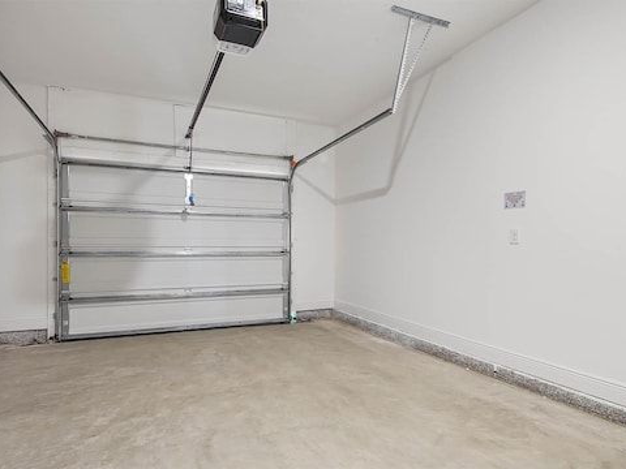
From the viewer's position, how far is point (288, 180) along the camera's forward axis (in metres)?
5.22

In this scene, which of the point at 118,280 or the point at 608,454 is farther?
the point at 118,280

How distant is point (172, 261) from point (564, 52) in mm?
4425

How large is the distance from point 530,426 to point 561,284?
3.24 ft

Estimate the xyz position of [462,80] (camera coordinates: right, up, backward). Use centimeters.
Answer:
(138, 143, -335)

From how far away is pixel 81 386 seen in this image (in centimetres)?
274

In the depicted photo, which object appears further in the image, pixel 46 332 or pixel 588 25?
pixel 46 332

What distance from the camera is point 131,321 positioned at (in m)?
4.39

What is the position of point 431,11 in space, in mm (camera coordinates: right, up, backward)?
(899, 1708, -2756)

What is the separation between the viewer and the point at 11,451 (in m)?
1.87

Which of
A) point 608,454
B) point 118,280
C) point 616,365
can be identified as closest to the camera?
point 608,454

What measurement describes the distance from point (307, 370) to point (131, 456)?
5.13 feet

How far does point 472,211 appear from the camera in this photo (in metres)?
3.24

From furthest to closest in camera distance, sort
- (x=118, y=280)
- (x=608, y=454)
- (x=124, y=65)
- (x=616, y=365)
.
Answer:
1. (x=118, y=280)
2. (x=124, y=65)
3. (x=616, y=365)
4. (x=608, y=454)

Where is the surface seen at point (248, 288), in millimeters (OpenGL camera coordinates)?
(-900, -751, -4971)

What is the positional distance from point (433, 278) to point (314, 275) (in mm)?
2132

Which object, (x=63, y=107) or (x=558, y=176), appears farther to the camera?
(x=63, y=107)

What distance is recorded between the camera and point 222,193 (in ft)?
16.0

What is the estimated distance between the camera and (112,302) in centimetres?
430

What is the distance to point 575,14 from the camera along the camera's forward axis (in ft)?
8.14

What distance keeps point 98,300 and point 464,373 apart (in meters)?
4.02

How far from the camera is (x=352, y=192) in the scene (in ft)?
16.8

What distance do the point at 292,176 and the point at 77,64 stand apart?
2796 millimetres
